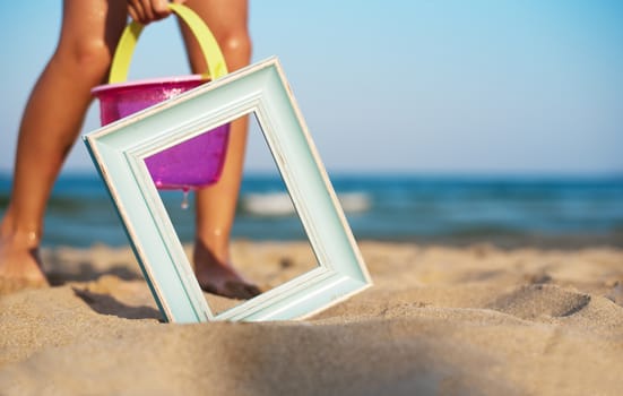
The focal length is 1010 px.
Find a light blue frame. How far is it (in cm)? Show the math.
Pixel: (292, 165)
Edge pixels: (136, 113), (344, 299)
Span in pixels = √((344 − 136)² + (299 − 113)²) = 279 px
Physical span ≈ 31.8 cm
Distance = focal length × physical span ÷ span in pixels = 1010 × 31.8 ÷ 279 = 115.1 cm
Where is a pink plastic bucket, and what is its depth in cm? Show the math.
Pixel: (176, 157)
Edge pixels: (120, 84), (215, 181)
Span in pixels = √((215 − 120)² + (181 − 84)²) = 136 px
Physical span ≈ 17.5 cm
Distance = focal length × physical span ÷ span in pixels = 1010 × 17.5 ÷ 136 = 130.0 cm
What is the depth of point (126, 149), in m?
1.124
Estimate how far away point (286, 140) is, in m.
1.163
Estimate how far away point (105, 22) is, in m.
1.493
